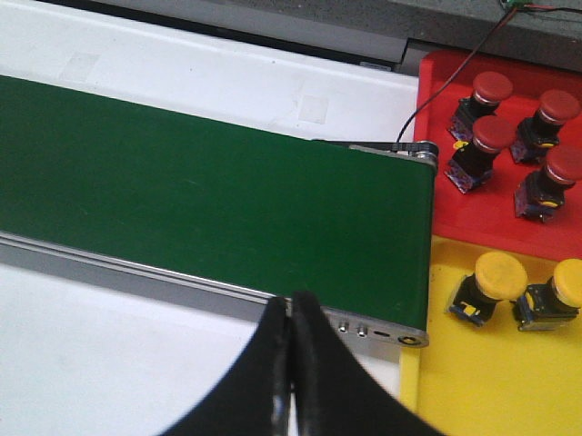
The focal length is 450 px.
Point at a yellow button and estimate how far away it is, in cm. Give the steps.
Location: (500, 274)
Edges: (476, 275), (526, 275)
Span in pixels = 526 - 476 = 50 px
True span ≈ 3.6 cm
Distance from the camera = focal length · true span / span in pixels = 450 · 3.6 / 50 = 32.4 cm
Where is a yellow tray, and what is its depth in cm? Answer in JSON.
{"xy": [496, 379], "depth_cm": 36.3}
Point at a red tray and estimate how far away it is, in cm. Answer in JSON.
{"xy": [477, 217], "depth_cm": 44.4}
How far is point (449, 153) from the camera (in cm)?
48.7
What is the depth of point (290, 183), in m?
0.372
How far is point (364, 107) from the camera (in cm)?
51.9
